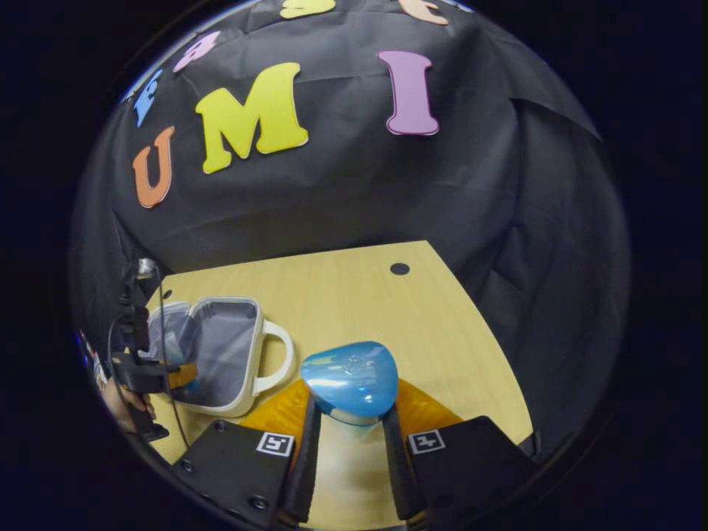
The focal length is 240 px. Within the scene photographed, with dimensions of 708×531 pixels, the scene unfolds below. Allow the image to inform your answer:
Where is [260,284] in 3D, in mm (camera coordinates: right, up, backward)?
(-270, -57, -666)

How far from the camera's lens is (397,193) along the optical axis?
0.714 metres

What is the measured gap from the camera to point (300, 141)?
58.4cm

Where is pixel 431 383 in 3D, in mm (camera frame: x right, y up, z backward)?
(144, -237, -372)

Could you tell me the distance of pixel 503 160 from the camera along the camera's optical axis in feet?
2.160

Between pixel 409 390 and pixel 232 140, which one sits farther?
pixel 232 140

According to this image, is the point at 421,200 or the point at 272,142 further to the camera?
the point at 421,200

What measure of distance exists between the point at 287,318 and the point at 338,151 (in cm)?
52.1

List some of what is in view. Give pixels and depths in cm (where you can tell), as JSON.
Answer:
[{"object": "light wooden table", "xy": [356, 303], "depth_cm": 57.6}, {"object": "shiny blue cap", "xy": [350, 377], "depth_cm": 10.0}, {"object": "suitcase", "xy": [222, 353]}]

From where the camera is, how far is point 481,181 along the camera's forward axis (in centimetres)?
70.9

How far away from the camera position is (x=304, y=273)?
700 mm

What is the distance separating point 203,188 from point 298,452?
2.627 ft

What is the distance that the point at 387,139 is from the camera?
0.594 meters

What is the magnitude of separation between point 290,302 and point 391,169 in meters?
0.512

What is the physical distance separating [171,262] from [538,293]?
1.462 metres

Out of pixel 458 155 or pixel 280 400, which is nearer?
pixel 280 400

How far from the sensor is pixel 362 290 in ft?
2.018

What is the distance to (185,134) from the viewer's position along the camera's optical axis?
0.502 metres
